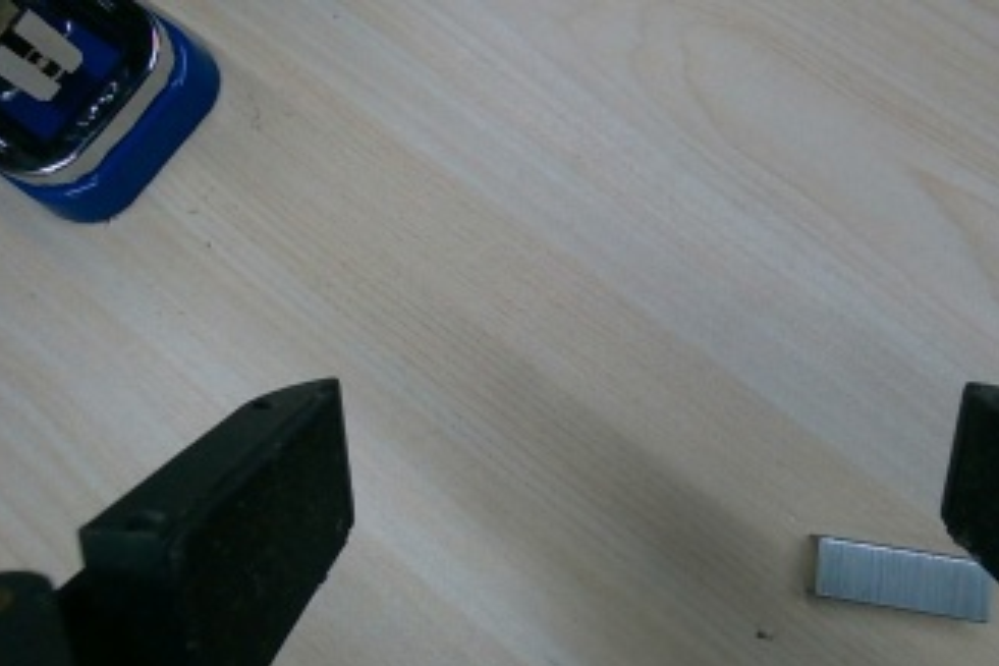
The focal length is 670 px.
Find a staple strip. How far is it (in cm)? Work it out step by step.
Location: (902, 578)
Edge pixels: (812, 564), (990, 592)
Size in pixels = sqrt((990 - 812)^2 + (592 - 564)^2) = 180 px
True size: about 3.7 cm
Distance = focal length * true size / size in pixels = 670 * 3.7 / 180 = 13.8 cm
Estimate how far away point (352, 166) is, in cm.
17.2
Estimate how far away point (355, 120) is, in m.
0.175
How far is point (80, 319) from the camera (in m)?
0.168
